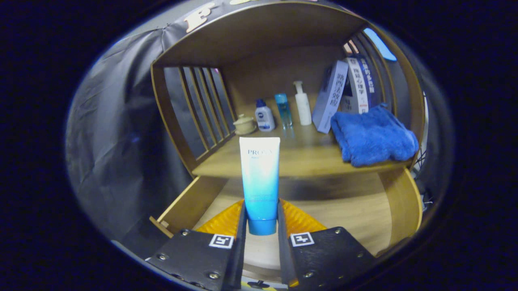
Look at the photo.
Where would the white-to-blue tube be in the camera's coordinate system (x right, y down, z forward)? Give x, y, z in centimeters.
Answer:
-0.2, -0.3, 11.3
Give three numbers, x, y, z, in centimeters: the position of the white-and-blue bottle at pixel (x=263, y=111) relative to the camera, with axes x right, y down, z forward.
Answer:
0.5, -15.8, 45.0
